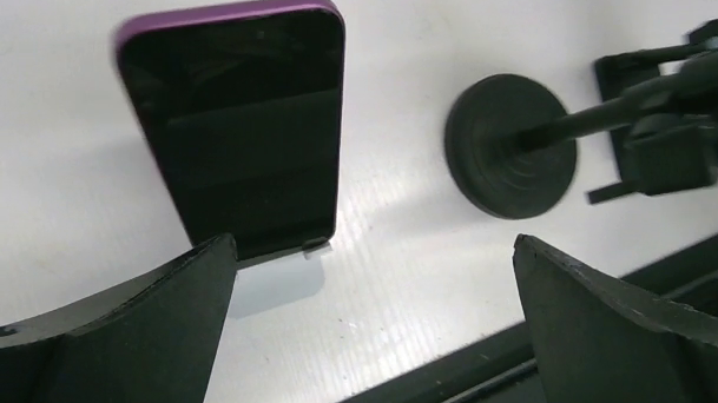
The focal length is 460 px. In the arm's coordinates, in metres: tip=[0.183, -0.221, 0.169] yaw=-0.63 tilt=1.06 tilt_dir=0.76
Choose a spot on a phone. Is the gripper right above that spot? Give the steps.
Phone: pixel (234, 85)
Spot straight below the gripper: (310, 251)
Gap right in the image ≈ -0.045 m
Gap up in the image ≈ 0.052 m
Image right, in the arm's axes = (cos(yaw), sin(yaw)) = (cos(-0.63), sin(-0.63)) = (0.808, -0.589)
Image up, in the arm's axes = (-sin(yaw), cos(yaw)) = (0.589, 0.808)
Move = gap right × image right + gap up × image up = -0.045 × (0.808, -0.589) + 0.052 × (0.589, 0.808) = (-0.006, 0.069) m
New position = tip + move = (0.183, -0.221) + (-0.006, 0.069) = (0.177, -0.152) m
Length of the move = √((-0.006)² + 0.069²) = 0.069 m
Lined up (within 0.02 m)? 0.069 ≥ 0.02, so no
